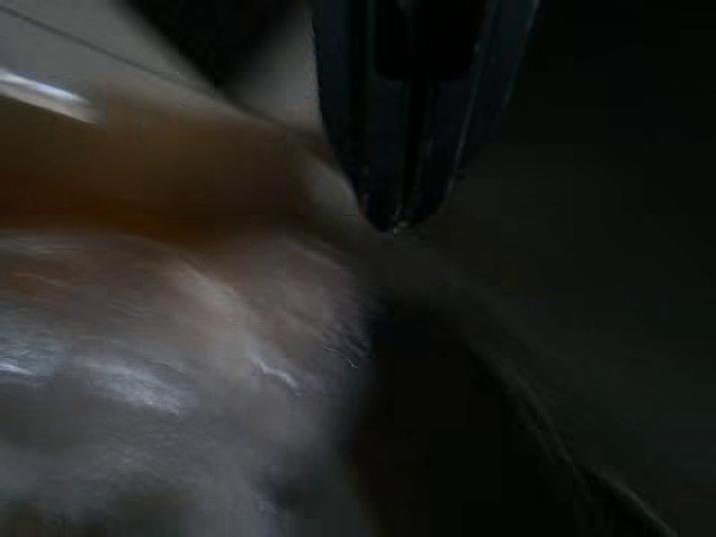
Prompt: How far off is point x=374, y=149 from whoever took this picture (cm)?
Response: 8.5 cm

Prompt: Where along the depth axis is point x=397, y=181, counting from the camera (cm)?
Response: 9.3 cm

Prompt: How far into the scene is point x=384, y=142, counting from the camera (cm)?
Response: 8.3 cm

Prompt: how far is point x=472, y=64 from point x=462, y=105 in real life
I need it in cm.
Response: 0.8 cm

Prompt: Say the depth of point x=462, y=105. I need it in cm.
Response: 7.6 cm

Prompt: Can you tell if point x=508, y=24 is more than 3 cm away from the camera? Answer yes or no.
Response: yes

